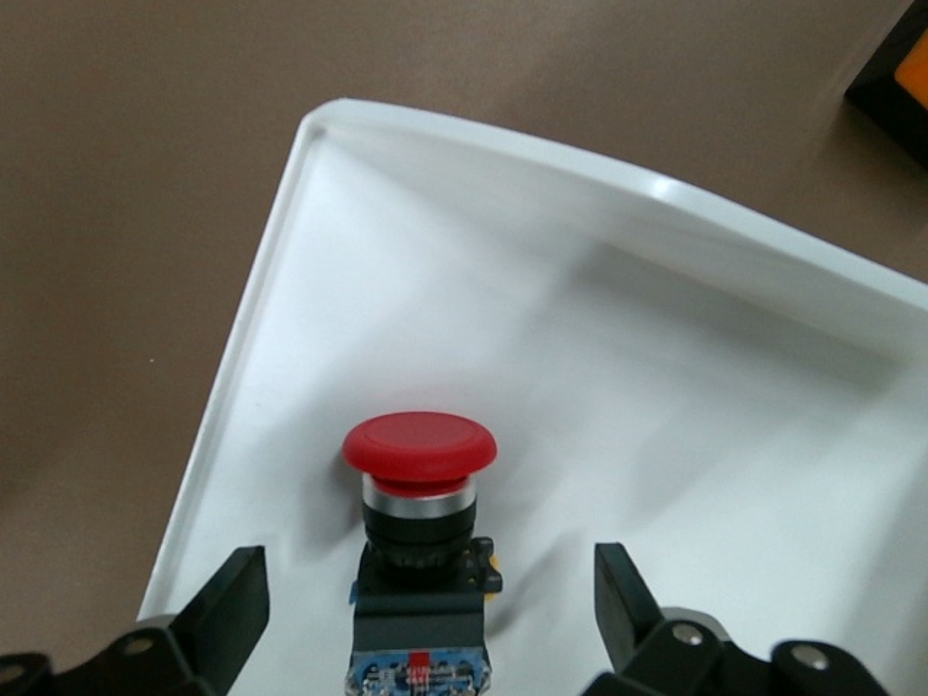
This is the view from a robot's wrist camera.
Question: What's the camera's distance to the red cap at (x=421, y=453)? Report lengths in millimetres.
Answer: Its depth is about 136 millimetres.

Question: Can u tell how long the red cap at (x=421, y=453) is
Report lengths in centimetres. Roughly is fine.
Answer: Approximately 4 centimetres.

